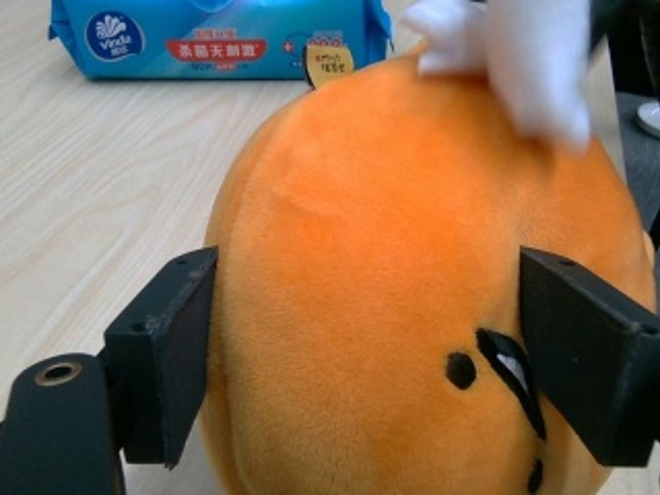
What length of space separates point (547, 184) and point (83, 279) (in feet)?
0.597

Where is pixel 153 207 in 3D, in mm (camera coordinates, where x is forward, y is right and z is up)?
(220, -87, 20)

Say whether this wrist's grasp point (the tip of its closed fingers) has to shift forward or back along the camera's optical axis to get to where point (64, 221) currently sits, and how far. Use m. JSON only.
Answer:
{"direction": "forward", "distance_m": 0.099}

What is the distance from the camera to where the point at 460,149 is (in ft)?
0.295

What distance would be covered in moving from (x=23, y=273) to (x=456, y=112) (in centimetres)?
19.2

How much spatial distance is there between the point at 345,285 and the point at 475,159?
3.7cm

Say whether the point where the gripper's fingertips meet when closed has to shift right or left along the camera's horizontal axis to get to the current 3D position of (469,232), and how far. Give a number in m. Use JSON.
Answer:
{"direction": "right", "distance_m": 0.017}

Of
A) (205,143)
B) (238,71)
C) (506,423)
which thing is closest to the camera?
(506,423)

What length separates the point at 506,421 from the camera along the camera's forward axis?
81 millimetres

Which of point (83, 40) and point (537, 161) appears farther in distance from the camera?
point (83, 40)

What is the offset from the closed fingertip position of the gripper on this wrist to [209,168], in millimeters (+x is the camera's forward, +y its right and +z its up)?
(126, -74, 50)

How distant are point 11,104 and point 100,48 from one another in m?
0.067

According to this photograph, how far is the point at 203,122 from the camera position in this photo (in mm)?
266

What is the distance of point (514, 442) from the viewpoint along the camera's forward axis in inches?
3.18

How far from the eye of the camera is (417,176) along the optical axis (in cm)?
8.7

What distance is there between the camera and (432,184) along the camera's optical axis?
0.285 ft

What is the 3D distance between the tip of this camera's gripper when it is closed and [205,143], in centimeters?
17.4

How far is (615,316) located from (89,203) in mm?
227

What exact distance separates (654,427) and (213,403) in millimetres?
71

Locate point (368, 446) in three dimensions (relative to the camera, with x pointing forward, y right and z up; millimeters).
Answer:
(76, 6, -34)

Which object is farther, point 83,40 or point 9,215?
point 83,40

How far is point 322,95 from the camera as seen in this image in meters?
0.097

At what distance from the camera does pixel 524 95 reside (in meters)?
0.095

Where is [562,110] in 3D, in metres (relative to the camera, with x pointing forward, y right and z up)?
(0.094, 0.049, 0.029)

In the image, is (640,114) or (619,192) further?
(640,114)

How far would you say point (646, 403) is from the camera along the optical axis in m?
0.061

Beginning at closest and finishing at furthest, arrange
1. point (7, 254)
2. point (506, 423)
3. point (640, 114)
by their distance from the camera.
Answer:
point (506, 423) → point (7, 254) → point (640, 114)
